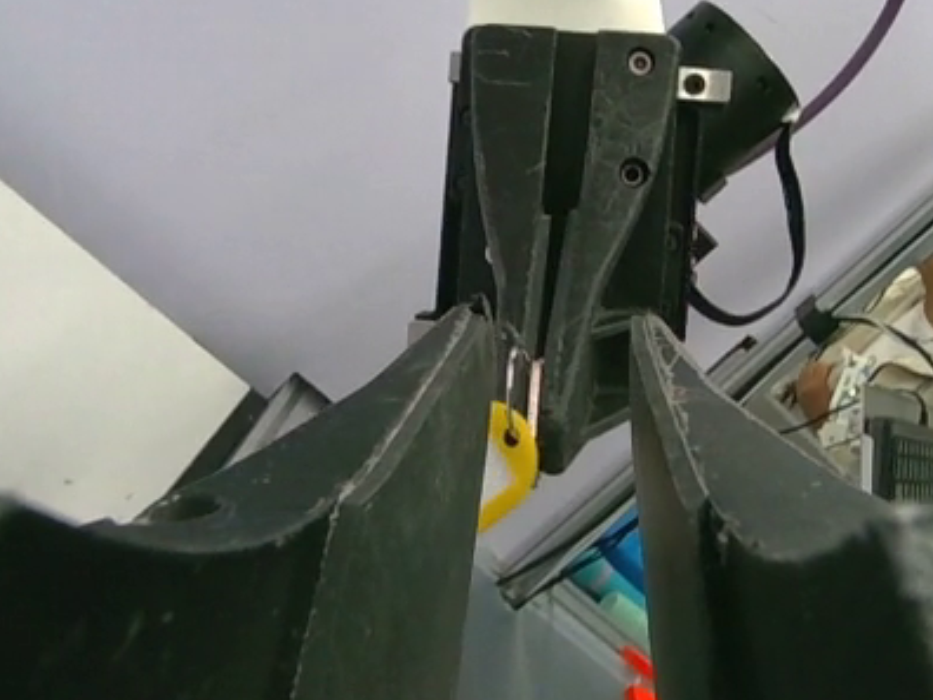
Taken left-right from the claw, the yellow tag at (510, 477) is located 0.9cm to the left.
